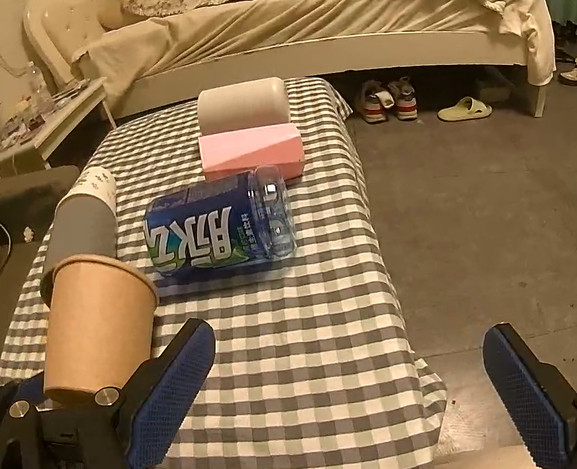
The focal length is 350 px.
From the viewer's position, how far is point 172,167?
426mm

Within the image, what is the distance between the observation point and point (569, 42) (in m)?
1.834

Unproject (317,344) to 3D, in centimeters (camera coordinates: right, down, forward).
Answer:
(1.8, 7.2, 22.5)

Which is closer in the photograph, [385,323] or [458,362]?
[385,323]

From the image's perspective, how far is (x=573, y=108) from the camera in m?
1.228

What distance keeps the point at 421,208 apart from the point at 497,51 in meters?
0.722

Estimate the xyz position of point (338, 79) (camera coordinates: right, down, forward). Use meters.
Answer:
(0.197, -0.660, 1.402)

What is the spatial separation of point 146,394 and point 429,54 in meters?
1.343

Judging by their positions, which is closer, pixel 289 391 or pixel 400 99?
pixel 289 391

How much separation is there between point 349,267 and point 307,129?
0.715ft

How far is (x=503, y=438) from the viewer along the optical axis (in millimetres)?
523

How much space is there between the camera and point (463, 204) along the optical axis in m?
0.975

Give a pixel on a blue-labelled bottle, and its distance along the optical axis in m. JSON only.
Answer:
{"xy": [219, 230], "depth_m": 0.247}

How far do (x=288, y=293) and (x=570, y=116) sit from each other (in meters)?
1.682

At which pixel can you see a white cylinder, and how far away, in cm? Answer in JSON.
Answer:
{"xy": [242, 104], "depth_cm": 38.4}

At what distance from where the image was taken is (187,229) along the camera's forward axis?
0.247 metres

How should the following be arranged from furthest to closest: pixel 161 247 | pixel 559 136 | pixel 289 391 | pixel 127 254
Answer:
pixel 559 136
pixel 127 254
pixel 161 247
pixel 289 391

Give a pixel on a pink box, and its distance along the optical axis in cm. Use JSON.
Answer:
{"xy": [253, 150], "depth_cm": 31.6}

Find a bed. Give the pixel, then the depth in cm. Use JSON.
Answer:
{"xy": [322, 12], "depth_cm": 105.6}

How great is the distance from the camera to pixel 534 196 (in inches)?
36.26

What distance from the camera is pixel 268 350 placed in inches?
9.04
